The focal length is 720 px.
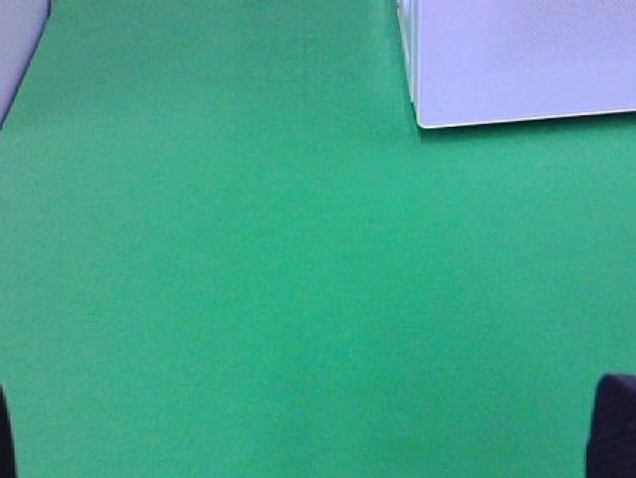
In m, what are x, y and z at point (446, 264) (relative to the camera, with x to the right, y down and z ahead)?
(0.084, 0.017, 0.473)

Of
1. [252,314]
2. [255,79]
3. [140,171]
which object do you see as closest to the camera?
[252,314]

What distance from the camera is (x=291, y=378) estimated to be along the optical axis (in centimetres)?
42.5

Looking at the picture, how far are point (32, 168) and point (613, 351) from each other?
45.1 cm

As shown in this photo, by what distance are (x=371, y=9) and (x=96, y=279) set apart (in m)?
0.379

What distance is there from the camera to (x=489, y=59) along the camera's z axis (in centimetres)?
50.4

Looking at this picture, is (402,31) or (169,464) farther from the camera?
(402,31)

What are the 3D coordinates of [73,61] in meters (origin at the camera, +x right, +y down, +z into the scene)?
(-0.233, -0.169, 0.686)

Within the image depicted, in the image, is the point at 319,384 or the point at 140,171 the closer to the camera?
the point at 319,384

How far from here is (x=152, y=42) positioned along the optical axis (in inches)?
27.40

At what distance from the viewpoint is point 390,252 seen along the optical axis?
1.588 ft

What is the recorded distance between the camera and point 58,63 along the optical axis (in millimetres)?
687

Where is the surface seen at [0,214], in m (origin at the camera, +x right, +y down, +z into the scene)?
(-0.243, -0.018, 0.548)

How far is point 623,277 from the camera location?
1.481ft

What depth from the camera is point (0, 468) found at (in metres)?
0.115

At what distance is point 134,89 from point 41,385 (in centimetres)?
30.5

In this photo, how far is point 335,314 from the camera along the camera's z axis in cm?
45.4

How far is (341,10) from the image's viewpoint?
699 millimetres

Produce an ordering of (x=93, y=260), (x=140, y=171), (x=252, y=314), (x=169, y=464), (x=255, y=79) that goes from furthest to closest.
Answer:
(x=255, y=79) → (x=140, y=171) → (x=93, y=260) → (x=252, y=314) → (x=169, y=464)

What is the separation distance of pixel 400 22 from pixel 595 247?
0.264 m

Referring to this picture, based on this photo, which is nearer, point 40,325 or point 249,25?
point 40,325

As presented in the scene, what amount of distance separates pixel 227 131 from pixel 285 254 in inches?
5.84

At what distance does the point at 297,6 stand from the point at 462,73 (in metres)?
0.262
